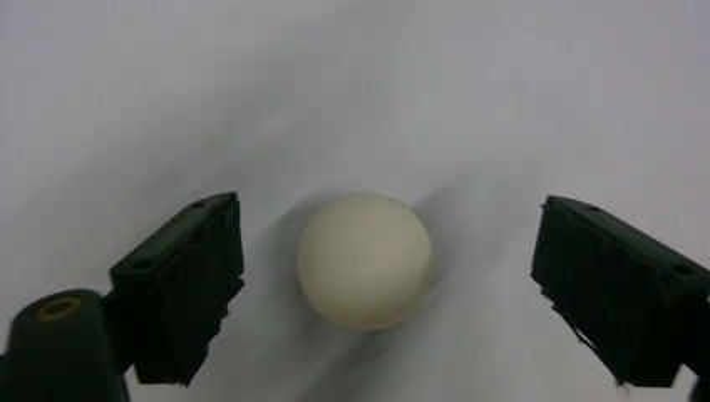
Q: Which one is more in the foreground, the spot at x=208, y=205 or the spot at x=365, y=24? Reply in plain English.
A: Looks like the spot at x=208, y=205.
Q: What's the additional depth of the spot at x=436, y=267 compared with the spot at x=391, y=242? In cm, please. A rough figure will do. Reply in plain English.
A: Roughly 3 cm.
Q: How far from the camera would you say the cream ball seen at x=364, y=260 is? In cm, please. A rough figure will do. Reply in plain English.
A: Its depth is about 9 cm.
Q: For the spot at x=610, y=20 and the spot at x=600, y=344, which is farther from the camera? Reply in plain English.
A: The spot at x=610, y=20 sits farther back.
